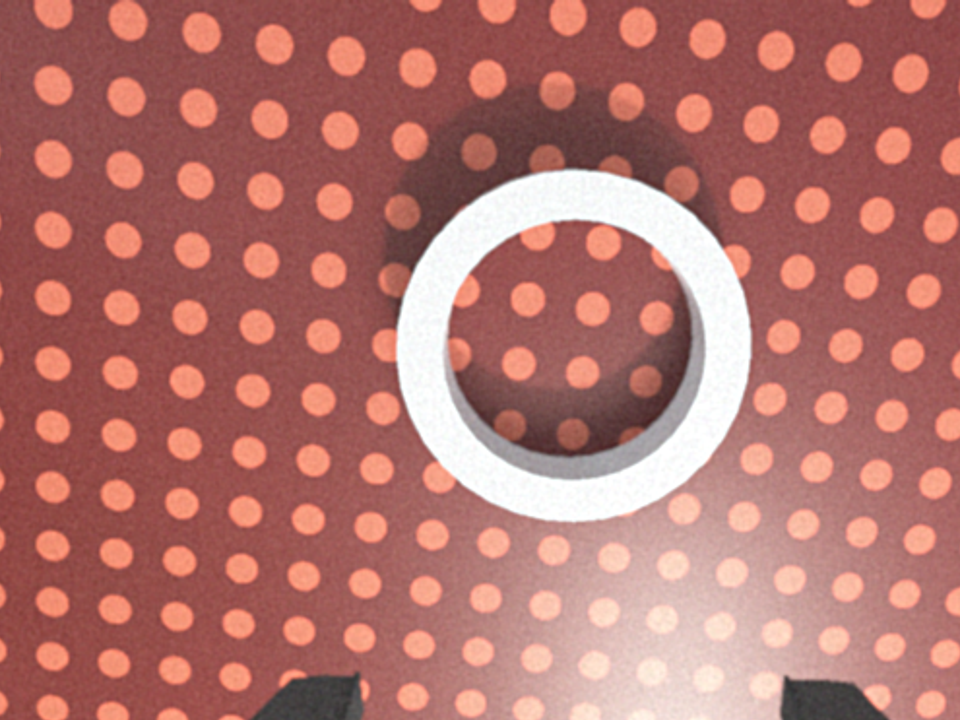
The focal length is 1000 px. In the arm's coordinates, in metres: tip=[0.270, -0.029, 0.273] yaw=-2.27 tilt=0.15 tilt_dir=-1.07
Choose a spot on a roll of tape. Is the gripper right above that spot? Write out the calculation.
Roll of tape: pixel (623, 464)
Spot straight below the gripper: (538, 357)
Gap right in the picture ≈ 0.025 m
Gap up in the picture ≈ -0.030 m
Picture right, in the arm's axes = (cos(yaw), sin(yaw)) = (cos(-2.27), sin(-2.27)) = (-0.644, -0.765)
Picture up, in the arm's axes = (-sin(yaw), cos(yaw)) = (0.765, -0.644)
Move = gap right × picture right + gap up × picture up = 0.025 × (-0.644, -0.765) + (-0.030) × (0.765, -0.644) = (-0.039, 0.000) m
Goal = tip + move = (0.270, -0.029) + (-0.039, 0.000) = (0.231, -0.029) m
Length of the move = √((-0.039)² + 0.000²) = 0.039 m
Lined up (within 0.02 m)? 0.039 ≥ 0.02, so no
